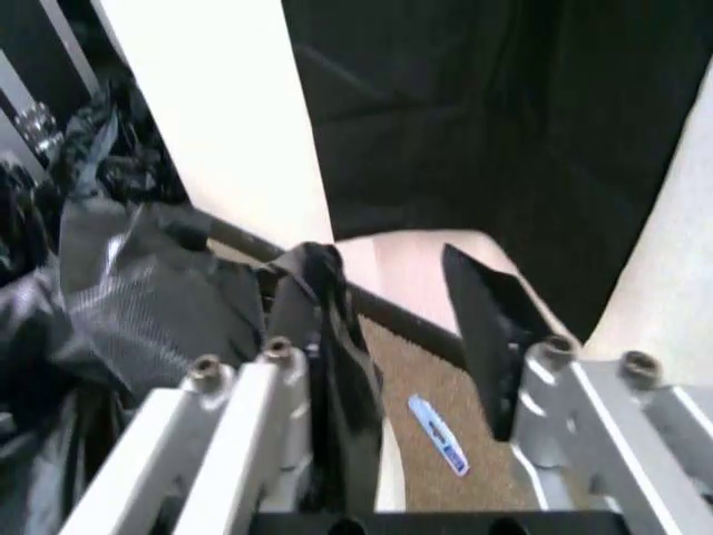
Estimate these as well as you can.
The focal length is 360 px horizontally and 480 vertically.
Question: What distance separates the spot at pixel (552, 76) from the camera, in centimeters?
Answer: 24.7 cm, roughly.

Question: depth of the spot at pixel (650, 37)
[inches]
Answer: About 7.5 in.

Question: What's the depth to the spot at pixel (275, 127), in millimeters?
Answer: 498 mm, roughly.

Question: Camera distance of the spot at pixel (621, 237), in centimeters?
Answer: I'd say 24.8 cm.

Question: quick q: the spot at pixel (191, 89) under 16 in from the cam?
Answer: no

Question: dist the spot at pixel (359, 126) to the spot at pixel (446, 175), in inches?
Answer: Best guess: 3.7 in.

